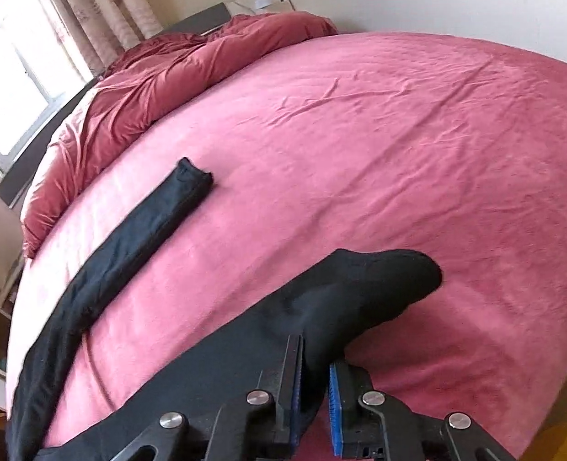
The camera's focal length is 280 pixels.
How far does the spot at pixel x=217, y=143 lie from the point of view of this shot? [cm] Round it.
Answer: Approximately 49 centimeters.
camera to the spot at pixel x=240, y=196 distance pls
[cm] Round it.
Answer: The spot at pixel x=240, y=196 sits about 34 centimeters away.
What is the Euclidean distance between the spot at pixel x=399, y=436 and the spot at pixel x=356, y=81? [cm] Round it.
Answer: Estimated: 56 centimeters.
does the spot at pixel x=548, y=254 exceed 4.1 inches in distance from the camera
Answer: Yes
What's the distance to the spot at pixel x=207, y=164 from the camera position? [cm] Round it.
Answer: Maybe 45 centimeters.
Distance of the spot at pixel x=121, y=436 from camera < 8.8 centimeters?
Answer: No
